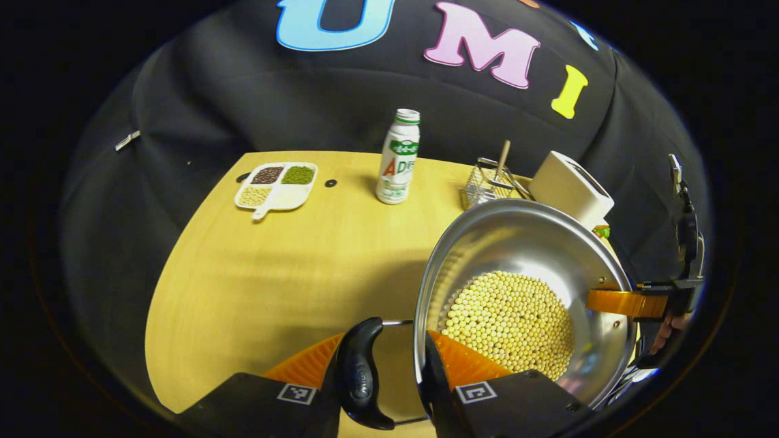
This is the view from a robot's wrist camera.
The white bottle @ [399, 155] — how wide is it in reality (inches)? 2.3 in
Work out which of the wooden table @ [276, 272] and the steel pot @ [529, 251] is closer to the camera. the steel pot
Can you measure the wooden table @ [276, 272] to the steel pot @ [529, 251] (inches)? 13.4 in
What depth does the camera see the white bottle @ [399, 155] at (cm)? 33.4 cm
